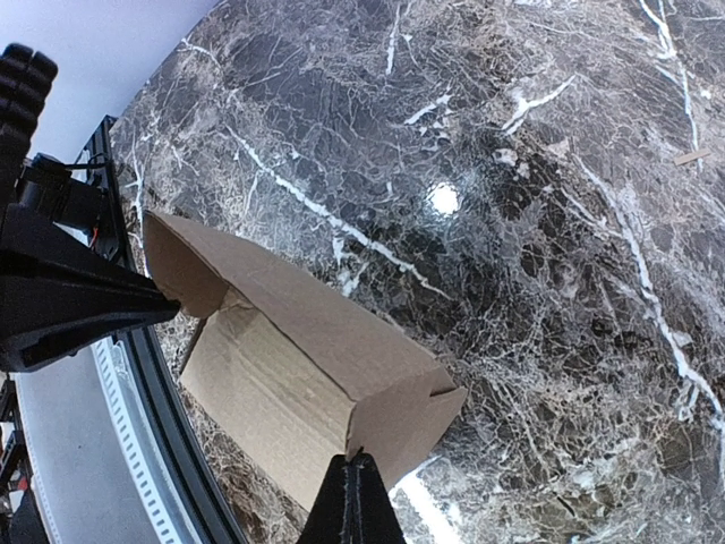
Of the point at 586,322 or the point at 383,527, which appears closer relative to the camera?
the point at 383,527

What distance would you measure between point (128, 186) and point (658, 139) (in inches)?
21.55

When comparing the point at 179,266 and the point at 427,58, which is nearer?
the point at 179,266

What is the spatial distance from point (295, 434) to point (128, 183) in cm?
43.9

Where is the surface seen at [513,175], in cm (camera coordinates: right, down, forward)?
(10.2, -6.2, 22.6)

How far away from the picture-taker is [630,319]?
17.8 cm

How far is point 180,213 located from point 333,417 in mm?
309

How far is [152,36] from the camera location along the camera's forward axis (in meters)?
0.475

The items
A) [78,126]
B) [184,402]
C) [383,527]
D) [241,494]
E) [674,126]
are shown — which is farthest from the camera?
[78,126]

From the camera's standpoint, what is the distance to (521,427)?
19.5 centimetres

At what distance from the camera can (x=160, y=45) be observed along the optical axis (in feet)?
1.612

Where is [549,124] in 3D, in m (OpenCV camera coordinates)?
(0.130, -0.097, 0.219)

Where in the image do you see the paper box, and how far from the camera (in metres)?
[283,363], 0.150 metres

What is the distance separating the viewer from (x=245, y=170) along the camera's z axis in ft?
1.096

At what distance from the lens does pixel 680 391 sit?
0.156 m

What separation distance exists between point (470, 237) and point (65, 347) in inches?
8.89

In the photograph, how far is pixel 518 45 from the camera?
0.238 metres

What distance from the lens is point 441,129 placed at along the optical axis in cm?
25.5
